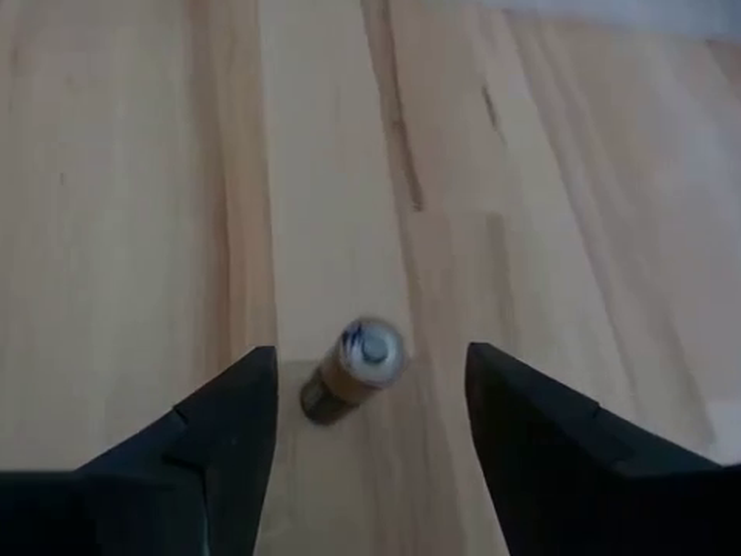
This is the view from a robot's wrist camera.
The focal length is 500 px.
the copper-and-black battery lateral displacement (millimetres; count right as positive): -2
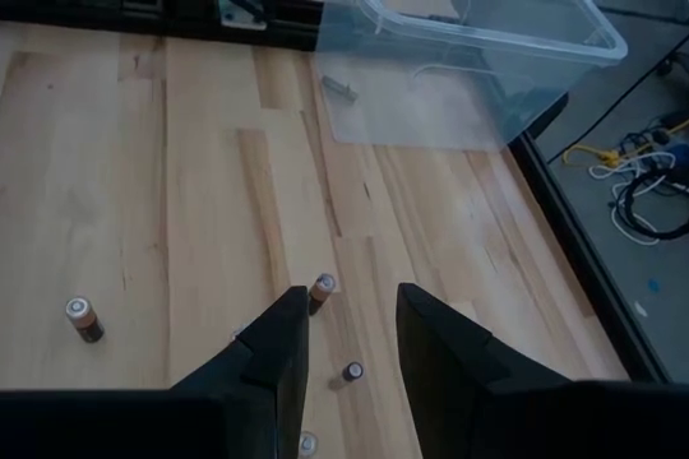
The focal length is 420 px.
the copper-and-black battery near (81, 314) lateral displacement (millimetres; count right as positive): -138
